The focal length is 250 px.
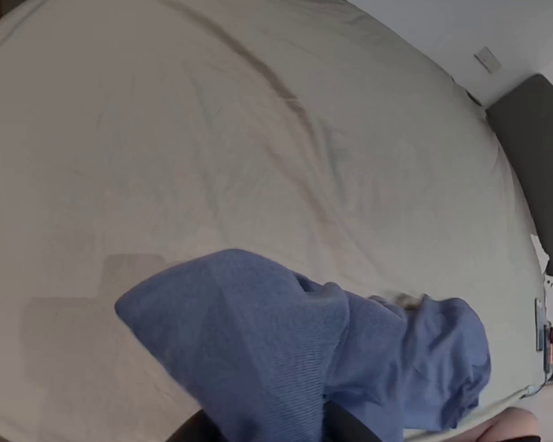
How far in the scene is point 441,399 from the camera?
0.194 metres

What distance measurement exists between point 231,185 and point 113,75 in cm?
23.3

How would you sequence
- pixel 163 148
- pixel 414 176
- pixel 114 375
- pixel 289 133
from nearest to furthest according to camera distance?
1. pixel 114 375
2. pixel 163 148
3. pixel 289 133
4. pixel 414 176

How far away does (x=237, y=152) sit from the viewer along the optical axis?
0.270 m

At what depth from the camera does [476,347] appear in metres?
0.214

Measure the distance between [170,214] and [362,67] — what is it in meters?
0.549

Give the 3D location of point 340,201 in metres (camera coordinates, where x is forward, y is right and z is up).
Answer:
(0.295, 0.074, 0.025)

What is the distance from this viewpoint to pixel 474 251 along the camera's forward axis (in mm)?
393

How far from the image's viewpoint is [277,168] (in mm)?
279

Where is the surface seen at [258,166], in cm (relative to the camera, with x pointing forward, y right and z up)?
(27.1, -1.9, 5.9)

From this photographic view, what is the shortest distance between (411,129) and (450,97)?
62.1 centimetres

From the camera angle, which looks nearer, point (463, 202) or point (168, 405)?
point (168, 405)

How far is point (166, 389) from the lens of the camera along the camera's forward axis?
0.514 ft

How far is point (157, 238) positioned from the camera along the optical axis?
204 millimetres

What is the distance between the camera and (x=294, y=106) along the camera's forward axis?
1.121ft

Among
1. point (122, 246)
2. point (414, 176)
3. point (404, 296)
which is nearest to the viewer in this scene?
point (122, 246)

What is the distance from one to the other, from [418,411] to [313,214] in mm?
244

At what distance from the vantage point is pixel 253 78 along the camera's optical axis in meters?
0.338

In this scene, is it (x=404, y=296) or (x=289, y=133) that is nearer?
(x=404, y=296)

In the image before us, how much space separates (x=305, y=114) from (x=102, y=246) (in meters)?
0.296

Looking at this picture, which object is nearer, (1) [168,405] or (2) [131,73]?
(1) [168,405]

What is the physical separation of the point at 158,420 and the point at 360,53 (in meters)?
0.799

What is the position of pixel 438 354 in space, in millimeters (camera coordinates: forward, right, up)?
(201, 168, -129)
